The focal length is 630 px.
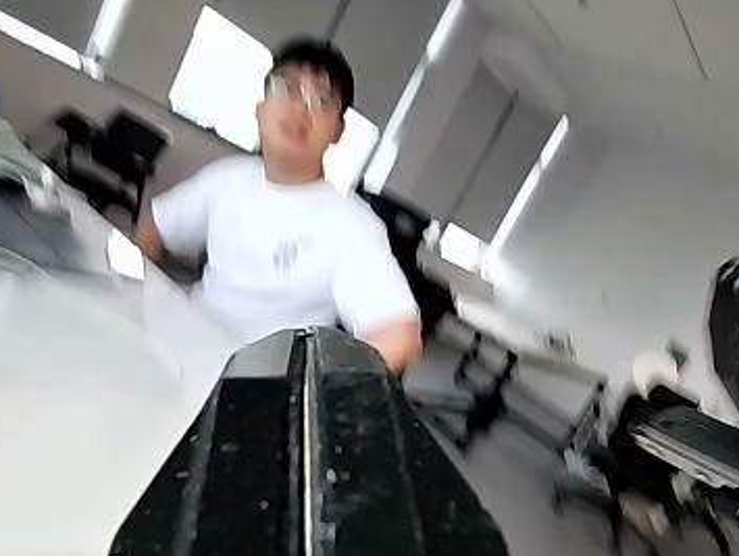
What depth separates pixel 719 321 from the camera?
8.61 inches

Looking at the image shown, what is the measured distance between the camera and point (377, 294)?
1088 millimetres

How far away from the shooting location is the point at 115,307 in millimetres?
912

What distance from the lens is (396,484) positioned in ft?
0.20

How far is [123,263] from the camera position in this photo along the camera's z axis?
109.8 cm

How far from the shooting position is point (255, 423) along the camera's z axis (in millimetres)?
66

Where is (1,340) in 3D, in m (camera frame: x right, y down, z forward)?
(-0.398, 0.067, 0.639)

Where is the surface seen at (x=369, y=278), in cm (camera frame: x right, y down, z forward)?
(-0.1, 0.1, 110.4)

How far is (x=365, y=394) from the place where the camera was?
71 mm

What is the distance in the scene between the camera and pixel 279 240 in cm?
114.6

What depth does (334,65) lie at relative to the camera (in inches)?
43.97
